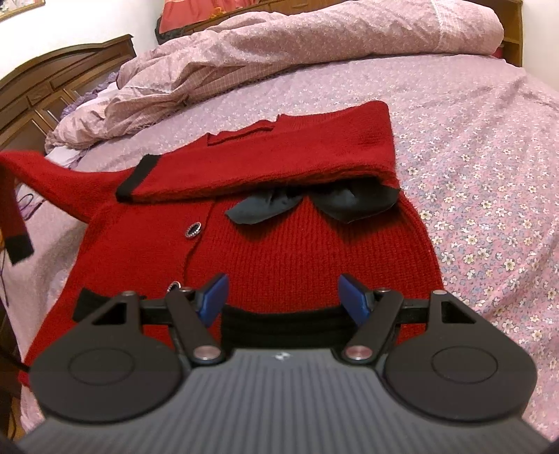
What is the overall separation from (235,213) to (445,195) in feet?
0.70

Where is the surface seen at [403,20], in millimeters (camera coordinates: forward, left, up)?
(507, -326, 538)

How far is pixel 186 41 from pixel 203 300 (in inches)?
50.19

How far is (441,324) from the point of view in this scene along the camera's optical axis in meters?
0.06

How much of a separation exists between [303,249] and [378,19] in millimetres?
681

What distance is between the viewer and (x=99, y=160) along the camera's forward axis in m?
0.63

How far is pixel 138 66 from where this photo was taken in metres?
0.90

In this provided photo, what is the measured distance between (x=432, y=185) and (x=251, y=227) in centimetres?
18.7

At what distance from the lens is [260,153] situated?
324mm

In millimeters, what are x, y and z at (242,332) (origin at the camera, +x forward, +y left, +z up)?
(183, 32, -89)

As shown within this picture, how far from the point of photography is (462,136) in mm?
265

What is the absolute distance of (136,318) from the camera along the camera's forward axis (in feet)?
0.22

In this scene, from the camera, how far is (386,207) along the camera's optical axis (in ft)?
0.66

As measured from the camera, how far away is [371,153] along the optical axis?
0.25m

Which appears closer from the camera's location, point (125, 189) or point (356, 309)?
point (356, 309)

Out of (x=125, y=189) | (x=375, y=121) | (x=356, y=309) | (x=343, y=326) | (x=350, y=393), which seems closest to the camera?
(x=350, y=393)

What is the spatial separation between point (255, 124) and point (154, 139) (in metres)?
0.32

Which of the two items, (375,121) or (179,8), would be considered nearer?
(375,121)

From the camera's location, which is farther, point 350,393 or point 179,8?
point 179,8

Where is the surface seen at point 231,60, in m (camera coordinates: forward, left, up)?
(0.598, 0.142, 0.416)

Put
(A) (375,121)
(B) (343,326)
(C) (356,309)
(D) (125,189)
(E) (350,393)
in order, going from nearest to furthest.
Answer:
1. (E) (350,393)
2. (C) (356,309)
3. (B) (343,326)
4. (A) (375,121)
5. (D) (125,189)

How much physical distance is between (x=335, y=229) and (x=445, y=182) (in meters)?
0.13

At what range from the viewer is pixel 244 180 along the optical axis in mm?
271
